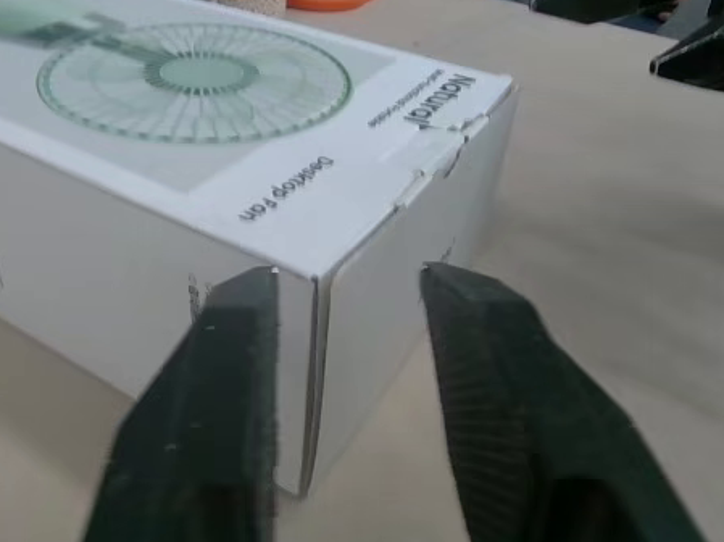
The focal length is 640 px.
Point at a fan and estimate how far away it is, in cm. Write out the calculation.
Pixel: (186, 84)
Endpoints: (37, 83), (350, 83)
Span in pixels = 350 - 37 = 313 px
Actual span: about 10.6 cm
Distance = focal length * actual span / span in pixels = 640 * 10.6 / 313 = 21.7 cm
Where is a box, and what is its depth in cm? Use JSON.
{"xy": [83, 145], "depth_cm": 17.6}
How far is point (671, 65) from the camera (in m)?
0.205
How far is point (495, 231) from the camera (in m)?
0.308
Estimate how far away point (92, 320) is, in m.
0.197
